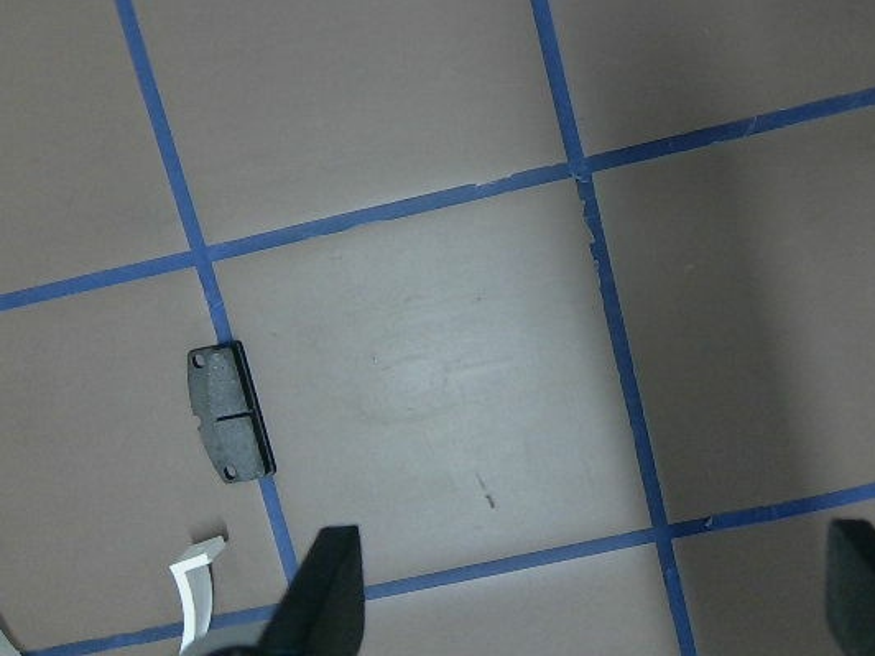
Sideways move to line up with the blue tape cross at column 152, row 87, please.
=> 0.242 m left
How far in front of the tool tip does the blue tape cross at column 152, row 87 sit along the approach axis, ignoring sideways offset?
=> 0.312 m
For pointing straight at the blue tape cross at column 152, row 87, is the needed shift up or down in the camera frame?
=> up
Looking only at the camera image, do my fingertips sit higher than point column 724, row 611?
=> yes
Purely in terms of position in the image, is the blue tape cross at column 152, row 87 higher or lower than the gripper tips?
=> higher
